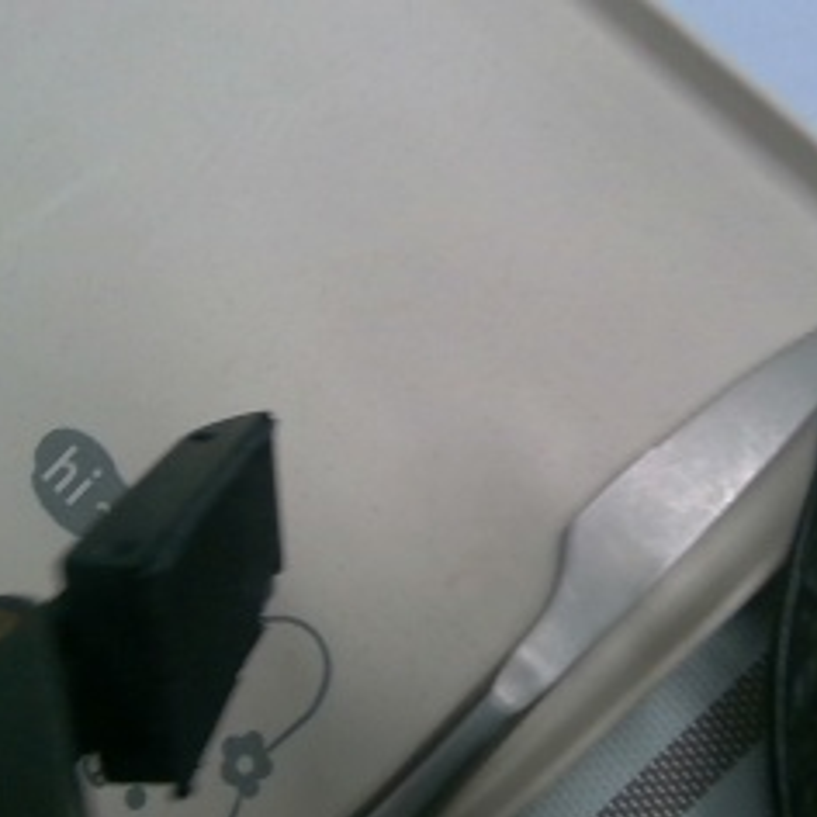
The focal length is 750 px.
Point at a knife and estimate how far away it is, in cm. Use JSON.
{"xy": [649, 514], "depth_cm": 16.3}
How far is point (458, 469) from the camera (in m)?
0.169
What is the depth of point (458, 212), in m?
0.187
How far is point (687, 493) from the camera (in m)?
0.164
